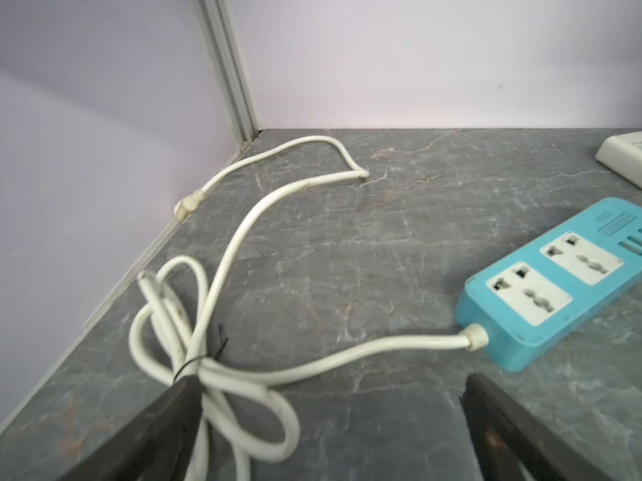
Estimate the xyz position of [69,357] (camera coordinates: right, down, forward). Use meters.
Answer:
(-0.193, 0.084, 0.213)

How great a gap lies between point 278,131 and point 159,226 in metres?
0.231

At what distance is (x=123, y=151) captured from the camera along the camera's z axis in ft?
1.011

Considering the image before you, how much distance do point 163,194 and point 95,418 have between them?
0.252 metres

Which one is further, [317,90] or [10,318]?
[317,90]

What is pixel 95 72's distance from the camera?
27.3 cm

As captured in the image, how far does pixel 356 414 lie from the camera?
0.160 m

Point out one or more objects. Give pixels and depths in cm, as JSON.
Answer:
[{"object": "blue power strip", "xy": [571, 275], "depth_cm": 16.9}]

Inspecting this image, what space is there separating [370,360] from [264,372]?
7.2 cm

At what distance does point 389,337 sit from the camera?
184 millimetres

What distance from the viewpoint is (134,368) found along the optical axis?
0.655 feet

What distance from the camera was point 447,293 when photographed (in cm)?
20.6

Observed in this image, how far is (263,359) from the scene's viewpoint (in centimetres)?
19.1

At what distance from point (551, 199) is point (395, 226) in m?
0.154

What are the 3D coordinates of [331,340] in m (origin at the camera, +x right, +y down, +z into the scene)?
(0.008, 0.067, 0.194)

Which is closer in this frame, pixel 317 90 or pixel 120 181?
pixel 120 181

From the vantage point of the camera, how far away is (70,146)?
261 millimetres

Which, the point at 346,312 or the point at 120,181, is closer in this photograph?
the point at 346,312
